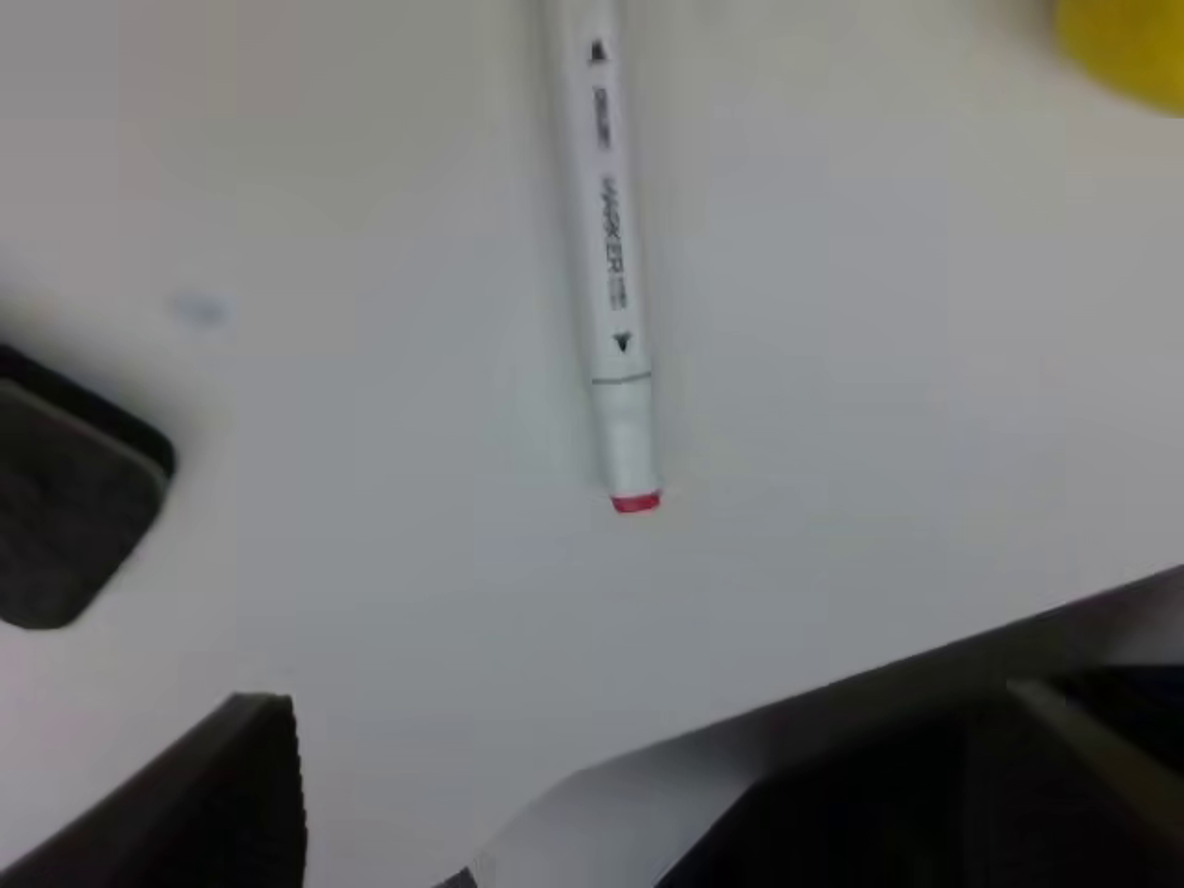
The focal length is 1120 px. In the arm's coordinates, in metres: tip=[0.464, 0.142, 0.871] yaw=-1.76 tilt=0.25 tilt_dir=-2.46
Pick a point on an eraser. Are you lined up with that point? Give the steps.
Eraser: pixel (65, 509)
Going straight down, the gripper lands at: (476, 215)
Gap right in the picture ≈ -0.097 m
Gap up in the picture ≈ -0.053 m
Picture right, in the arm's axes = (cos(yaw), sin(yaw)) = (cos(-1.76), sin(-1.76)) = (-0.188, -0.982)
Picture up, in the arm's axes = (-sin(yaw), cos(yaw)) = (0.982, -0.188)
Move = gap right × picture right + gap up × picture up = -0.097 × (-0.188, -0.982) + (-0.053) × (0.982, -0.188) = (-0.034, 0.105) m
Target = tip + move = (0.464, 0.142) + (-0.034, 0.105) = (0.430, 0.247) m
Distance to move = √((-0.034)² + 0.105²) = 0.110 m
Lined up (within 0.02 m)? 0.110 ≥ 0.02, so no
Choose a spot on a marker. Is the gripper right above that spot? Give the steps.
Marker: pixel (611, 278)
Going straight down, the gripper lands at: (476, 215)
Gap right in the picture ≈ 0.031 m
Gap up in the picture ≈ -0.017 m
Picture right, in the arm's axes = (cos(yaw), sin(yaw)) = (cos(-1.76), sin(-1.76)) = (-0.188, -0.982)
Picture up, in the arm's axes = (-sin(yaw), cos(yaw)) = (0.982, -0.188)
Move = gap right × picture right + gap up × picture up = 0.031 × (-0.188, -0.982) + (-0.017) × (0.982, -0.188) = (-0.023, -0.027) m
Target = tip + move = (0.464, 0.142) + (-0.023, -0.027) = (0.441, 0.115) m
Distance to move = √((-0.023)² + (-0.027)²) = 0.035 m
Lined up (within 0.02 m)? 0.035 ≥ 0.02, so no
